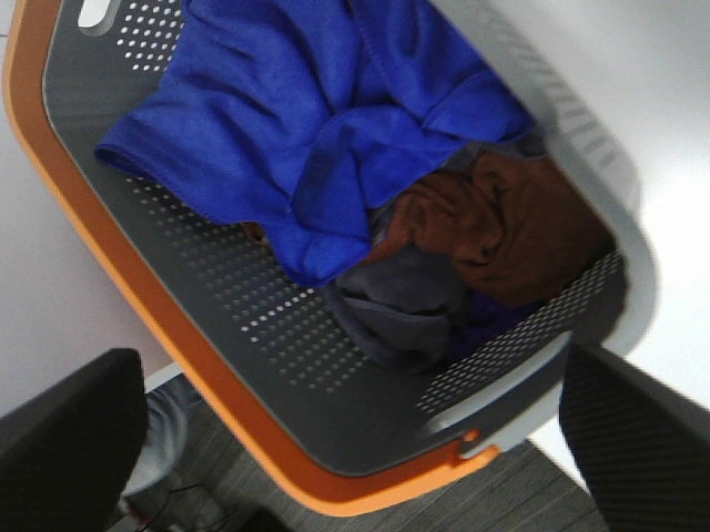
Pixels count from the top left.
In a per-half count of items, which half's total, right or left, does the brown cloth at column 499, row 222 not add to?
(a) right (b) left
(b)
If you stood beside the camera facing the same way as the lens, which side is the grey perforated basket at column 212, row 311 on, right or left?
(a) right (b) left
(b)
